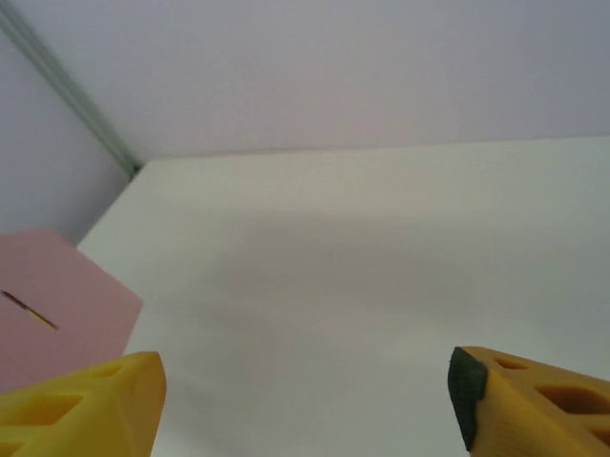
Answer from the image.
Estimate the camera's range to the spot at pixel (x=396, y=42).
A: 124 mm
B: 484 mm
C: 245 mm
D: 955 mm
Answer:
B
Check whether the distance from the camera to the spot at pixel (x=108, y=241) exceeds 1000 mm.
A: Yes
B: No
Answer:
B
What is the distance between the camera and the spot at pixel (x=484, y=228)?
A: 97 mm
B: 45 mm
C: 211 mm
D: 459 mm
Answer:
D
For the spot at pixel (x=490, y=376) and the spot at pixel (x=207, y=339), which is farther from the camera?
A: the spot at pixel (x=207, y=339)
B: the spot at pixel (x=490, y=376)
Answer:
A
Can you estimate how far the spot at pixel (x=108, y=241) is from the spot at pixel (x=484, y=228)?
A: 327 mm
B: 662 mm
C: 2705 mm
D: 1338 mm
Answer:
B
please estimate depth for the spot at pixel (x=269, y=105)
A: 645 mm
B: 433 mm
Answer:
A
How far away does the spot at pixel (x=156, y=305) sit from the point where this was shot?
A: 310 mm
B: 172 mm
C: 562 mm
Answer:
C
